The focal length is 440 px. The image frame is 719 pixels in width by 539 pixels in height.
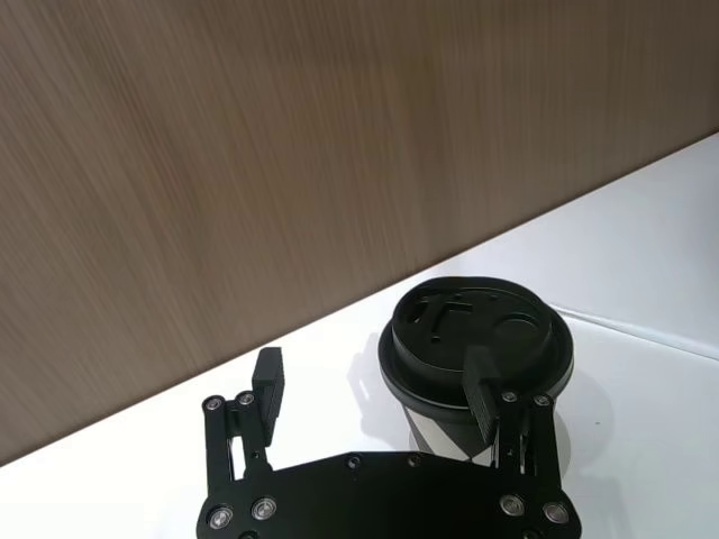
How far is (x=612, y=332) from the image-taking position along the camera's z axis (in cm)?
32.1

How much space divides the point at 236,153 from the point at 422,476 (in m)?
0.278

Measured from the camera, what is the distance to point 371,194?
39.4 cm

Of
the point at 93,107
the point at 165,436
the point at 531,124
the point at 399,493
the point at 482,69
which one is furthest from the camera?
the point at 531,124

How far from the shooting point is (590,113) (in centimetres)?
47.9

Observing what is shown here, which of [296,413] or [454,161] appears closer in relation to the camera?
[296,413]

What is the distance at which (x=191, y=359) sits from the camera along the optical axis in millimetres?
375

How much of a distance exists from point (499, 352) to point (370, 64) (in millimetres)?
263

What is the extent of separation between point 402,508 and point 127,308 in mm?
296

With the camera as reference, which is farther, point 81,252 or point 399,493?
point 81,252

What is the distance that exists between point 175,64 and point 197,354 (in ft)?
0.738

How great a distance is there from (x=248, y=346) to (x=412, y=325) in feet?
0.768

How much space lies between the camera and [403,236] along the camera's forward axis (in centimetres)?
42.8

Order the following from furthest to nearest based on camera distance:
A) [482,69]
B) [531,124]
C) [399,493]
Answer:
[531,124] > [482,69] > [399,493]

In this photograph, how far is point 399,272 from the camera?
0.442 meters

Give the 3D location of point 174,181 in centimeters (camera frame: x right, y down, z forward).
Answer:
(-13.2, -6.5, 31.7)

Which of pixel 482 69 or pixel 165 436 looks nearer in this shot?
pixel 165 436

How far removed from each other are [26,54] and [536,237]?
0.435 meters

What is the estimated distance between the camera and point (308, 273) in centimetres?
39.5

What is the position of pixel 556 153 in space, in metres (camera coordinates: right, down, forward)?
(0.216, -0.129, 0.479)

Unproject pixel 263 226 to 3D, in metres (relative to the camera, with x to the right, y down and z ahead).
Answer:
(-0.077, -0.037, 0.360)

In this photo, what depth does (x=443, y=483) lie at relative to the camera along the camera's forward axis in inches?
4.44

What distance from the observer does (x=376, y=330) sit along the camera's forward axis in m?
0.378
